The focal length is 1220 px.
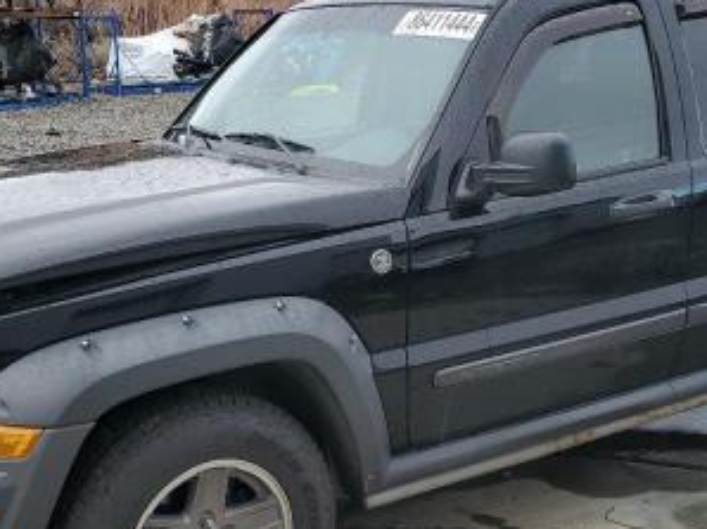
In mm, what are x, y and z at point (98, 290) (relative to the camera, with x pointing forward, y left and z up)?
(2999, 619, -65)

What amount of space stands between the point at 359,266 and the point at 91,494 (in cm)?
93

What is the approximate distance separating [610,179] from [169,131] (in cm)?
162

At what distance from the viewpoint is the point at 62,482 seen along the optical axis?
9.63ft

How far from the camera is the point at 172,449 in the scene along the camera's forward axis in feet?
9.97

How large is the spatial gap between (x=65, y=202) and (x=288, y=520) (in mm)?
1061

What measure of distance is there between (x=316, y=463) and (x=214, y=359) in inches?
17.7

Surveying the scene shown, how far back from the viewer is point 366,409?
3342 mm

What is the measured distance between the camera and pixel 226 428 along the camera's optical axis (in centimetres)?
312

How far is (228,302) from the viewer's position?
3.16 metres

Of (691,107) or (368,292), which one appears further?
(691,107)

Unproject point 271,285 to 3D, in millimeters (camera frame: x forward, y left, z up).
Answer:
(3213, 214, -57)

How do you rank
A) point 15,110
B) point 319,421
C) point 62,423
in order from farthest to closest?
1. point 15,110
2. point 319,421
3. point 62,423

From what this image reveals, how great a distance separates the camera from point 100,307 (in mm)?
2991

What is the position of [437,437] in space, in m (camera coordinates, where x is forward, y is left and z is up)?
(3.59, -0.25, -0.51)

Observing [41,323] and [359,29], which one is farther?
[359,29]

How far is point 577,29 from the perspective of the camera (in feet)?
12.6

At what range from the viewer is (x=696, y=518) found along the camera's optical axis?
4219 mm

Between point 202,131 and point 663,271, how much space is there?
1652 mm

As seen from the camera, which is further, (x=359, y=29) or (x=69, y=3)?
(x=69, y=3)

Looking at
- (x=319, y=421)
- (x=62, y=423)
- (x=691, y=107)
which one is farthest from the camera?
(x=691, y=107)

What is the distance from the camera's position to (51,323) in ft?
9.65

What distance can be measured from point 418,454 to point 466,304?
1.50 feet
